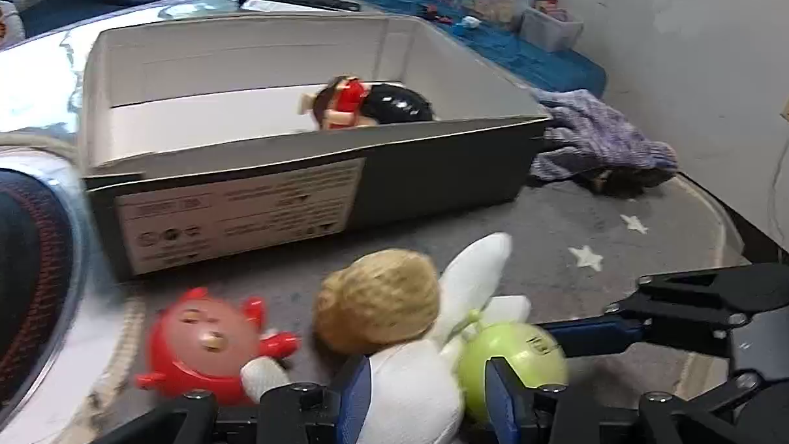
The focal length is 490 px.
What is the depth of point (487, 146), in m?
0.29
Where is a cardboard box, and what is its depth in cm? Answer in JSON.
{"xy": [200, 154], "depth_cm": 19.1}
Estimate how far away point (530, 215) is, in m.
0.35
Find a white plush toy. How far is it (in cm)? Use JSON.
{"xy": [414, 416], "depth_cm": 16.5}
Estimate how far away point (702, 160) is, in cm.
174.2
